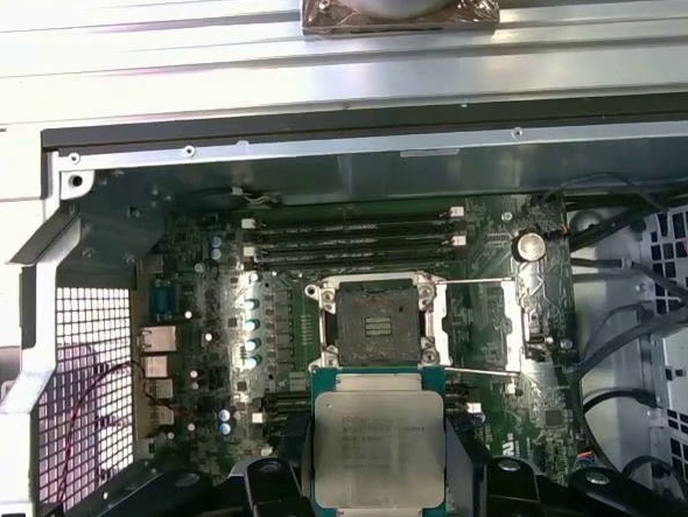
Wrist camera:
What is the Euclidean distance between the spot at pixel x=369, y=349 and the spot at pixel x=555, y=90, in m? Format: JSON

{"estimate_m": 0.251}

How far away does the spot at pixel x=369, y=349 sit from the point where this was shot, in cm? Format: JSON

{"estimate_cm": 33.0}

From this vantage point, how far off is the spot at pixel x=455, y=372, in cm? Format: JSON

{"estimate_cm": 33.1}

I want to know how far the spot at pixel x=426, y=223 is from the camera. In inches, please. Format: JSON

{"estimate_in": 13.2}

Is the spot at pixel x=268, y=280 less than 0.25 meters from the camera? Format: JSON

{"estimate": false}

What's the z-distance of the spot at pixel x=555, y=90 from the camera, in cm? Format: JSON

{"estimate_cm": 36.3}

